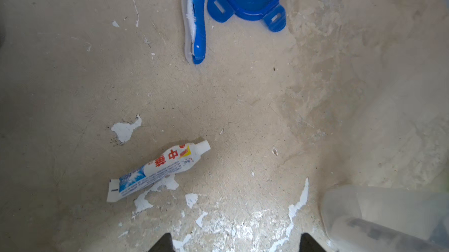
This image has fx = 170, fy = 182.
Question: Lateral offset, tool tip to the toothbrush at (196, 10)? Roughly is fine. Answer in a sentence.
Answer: The left/right gap between the gripper fingers and the toothbrush at (196, 10) measures 5 cm to the left.

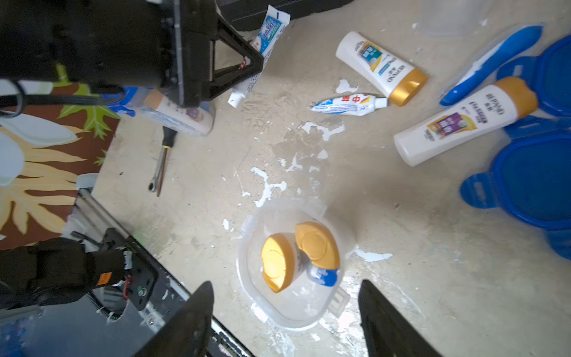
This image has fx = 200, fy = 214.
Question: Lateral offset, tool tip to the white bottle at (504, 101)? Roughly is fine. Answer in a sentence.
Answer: The left/right gap between the gripper fingers and the white bottle at (504, 101) measures 21 cm to the right.

